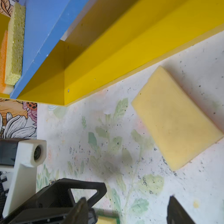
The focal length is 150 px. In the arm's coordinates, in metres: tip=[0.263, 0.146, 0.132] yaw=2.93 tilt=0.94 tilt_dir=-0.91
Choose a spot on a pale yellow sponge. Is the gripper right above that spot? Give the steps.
Pale yellow sponge: pixel (175, 118)
Going straight down, the gripper lands at: (199, 170)
Offset right in the image ≈ -0.019 m
Offset up in the image ≈ 0.060 m
Image right, in the arm's axes = (cos(yaw), sin(yaw)) = (cos(2.93), sin(2.93)) = (-0.978, 0.210)
Image up, in the arm's axes = (-sin(yaw), cos(yaw)) = (-0.210, -0.978)
Move = offset right × image right + offset up × image up = -0.019 × (-0.978, 0.210) + 0.060 × (-0.210, -0.978) = (0.006, -0.063) m
New position = tip + move = (0.263, 0.146) + (0.006, -0.063) = (0.269, 0.083) m
Length of the move = √(0.006² + (-0.063)²) = 0.063 m
Lined up (within 0.02 m)? 0.063 ≥ 0.02, so no
